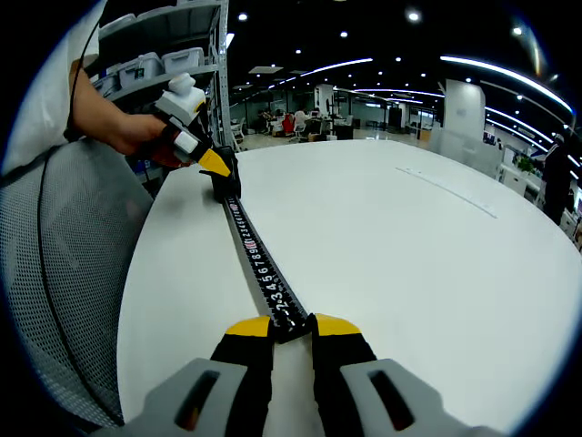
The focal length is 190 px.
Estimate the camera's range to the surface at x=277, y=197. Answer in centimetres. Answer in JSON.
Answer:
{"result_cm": 30.6}
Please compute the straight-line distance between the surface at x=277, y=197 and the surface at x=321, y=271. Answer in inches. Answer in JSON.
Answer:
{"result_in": 6.7}
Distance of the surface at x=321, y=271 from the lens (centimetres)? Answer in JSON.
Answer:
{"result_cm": 16.9}
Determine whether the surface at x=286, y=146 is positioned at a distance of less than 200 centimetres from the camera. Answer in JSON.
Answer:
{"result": true}
